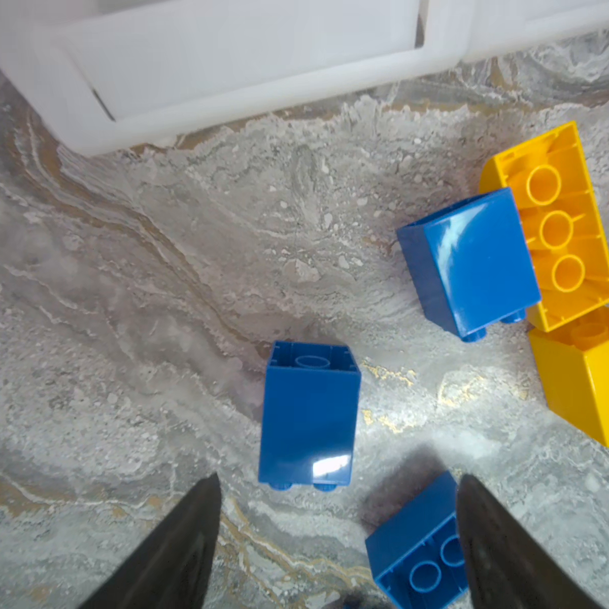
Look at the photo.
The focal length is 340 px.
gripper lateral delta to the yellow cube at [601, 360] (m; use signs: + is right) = +0.10
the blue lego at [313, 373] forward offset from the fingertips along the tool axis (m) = 0.03
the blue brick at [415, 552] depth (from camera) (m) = 0.14
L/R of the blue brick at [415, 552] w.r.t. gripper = right
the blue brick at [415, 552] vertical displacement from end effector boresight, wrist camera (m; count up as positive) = -0.06
